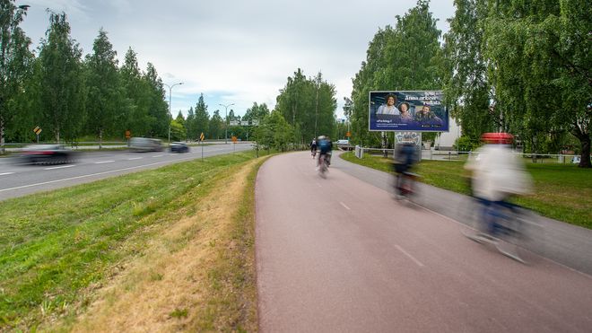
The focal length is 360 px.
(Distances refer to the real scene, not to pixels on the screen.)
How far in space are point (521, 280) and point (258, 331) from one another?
3.56 m

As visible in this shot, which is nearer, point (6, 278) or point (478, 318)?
point (478, 318)

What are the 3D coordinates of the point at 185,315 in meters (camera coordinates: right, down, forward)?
(-1.18, 1.59, 3.85)

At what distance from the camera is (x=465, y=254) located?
5.81 meters

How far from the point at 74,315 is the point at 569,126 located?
1995 cm

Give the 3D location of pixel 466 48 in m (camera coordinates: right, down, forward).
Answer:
(14.42, -9.91, 30.44)

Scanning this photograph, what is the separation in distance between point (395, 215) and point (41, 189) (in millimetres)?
13923

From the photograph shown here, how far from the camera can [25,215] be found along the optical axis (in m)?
10.5

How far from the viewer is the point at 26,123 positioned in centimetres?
3838

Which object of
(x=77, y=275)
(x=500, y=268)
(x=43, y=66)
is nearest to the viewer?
(x=500, y=268)

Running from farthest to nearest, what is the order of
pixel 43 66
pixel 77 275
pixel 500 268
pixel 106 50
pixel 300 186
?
1. pixel 106 50
2. pixel 43 66
3. pixel 300 186
4. pixel 77 275
5. pixel 500 268

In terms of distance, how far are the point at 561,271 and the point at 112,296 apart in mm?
6178

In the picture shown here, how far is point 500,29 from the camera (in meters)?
15.8

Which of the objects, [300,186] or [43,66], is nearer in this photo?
[300,186]

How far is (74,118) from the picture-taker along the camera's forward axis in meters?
40.8

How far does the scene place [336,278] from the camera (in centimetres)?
482

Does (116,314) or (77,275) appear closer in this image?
(116,314)

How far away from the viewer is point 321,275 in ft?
16.2

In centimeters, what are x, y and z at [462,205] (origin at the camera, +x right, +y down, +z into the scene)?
(469, 111, 1018)

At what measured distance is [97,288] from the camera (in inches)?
211

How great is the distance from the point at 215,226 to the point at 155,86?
80.2 metres

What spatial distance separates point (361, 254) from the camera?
5.83 metres

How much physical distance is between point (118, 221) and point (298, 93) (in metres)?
61.7
